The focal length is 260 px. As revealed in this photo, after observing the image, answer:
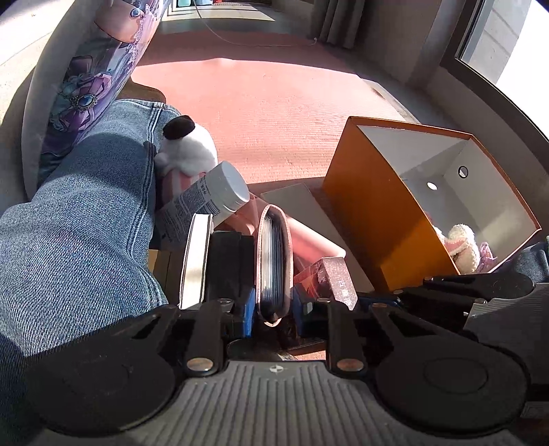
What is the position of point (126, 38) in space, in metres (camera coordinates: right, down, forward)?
(-0.134, -0.171, 0.151)

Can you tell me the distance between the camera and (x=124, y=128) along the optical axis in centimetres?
23.5

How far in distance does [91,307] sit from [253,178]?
27.7cm

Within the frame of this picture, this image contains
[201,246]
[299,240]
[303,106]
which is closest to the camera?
[201,246]

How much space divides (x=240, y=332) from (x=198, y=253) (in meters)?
0.10

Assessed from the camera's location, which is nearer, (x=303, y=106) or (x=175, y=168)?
(x=175, y=168)

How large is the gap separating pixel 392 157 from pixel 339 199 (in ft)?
0.38

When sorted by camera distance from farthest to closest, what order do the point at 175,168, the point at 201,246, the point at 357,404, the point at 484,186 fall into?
the point at 484,186 → the point at 175,168 → the point at 201,246 → the point at 357,404

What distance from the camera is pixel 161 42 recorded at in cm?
67.5

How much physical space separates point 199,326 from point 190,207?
0.531 ft

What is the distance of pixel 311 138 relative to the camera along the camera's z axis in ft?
1.39

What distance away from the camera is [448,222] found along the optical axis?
0.37m

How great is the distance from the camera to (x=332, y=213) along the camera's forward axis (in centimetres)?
32.6

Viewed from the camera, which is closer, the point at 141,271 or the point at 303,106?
the point at 141,271

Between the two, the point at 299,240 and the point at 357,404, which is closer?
the point at 357,404

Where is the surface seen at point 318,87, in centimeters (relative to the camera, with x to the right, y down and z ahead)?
(10.5, -35.5, 57.0)

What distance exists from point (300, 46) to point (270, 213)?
3.065ft

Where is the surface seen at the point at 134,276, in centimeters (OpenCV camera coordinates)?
(-8.4, 2.8, 13.4)

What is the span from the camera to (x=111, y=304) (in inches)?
4.22

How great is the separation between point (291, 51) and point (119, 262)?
35.12 inches

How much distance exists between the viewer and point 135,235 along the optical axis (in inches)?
6.85

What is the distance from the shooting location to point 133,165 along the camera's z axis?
20.4cm

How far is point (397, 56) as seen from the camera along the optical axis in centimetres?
77.8
